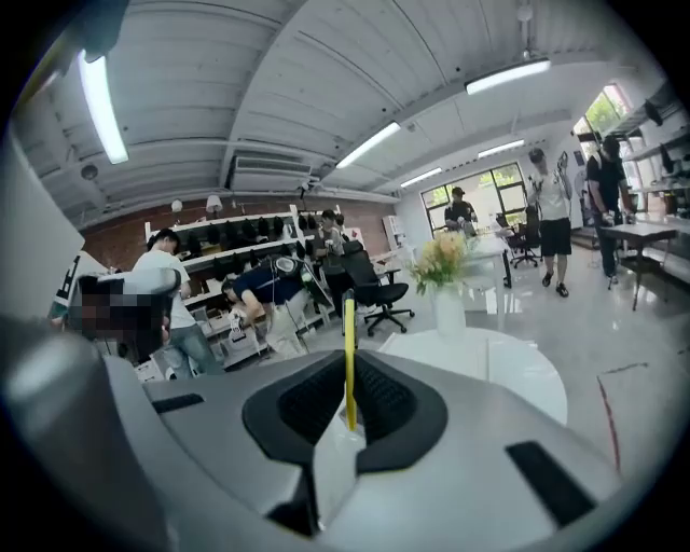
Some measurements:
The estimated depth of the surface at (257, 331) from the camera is 1.90m.
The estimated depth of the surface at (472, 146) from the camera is 2.55m.
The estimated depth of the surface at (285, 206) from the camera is 3.01m.
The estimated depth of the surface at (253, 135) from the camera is 1.63m.
